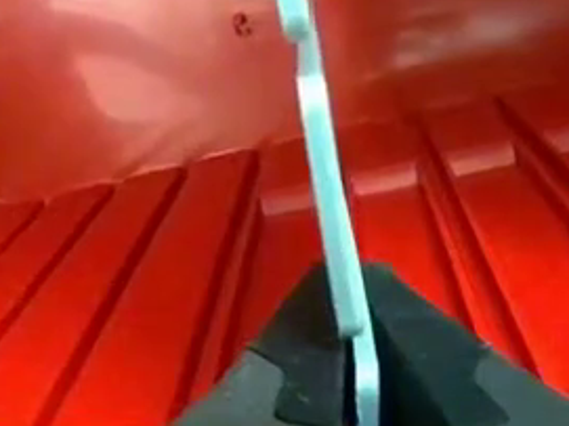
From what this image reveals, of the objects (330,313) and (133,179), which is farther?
(133,179)

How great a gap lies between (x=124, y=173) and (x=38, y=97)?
0.05 m

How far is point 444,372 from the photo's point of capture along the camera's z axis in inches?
2.77

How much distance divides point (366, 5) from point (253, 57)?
0.05m

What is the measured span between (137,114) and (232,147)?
0.04 meters

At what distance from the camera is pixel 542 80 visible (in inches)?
10.47

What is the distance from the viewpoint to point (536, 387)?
0.07 m

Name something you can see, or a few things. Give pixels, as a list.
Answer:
- grey divider [330,196]

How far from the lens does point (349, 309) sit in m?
0.08

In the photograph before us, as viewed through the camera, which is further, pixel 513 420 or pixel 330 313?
pixel 330 313

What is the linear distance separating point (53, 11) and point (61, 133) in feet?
0.17

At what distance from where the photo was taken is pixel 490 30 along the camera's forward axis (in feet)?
0.86

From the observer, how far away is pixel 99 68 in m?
0.28

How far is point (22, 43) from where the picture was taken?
274mm

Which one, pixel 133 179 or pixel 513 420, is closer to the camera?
pixel 513 420

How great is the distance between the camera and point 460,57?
0.27m

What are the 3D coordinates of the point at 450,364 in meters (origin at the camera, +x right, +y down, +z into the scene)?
(0.017, 0.016, 0.072)

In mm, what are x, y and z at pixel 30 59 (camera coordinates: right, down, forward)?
(-105, -63, 276)
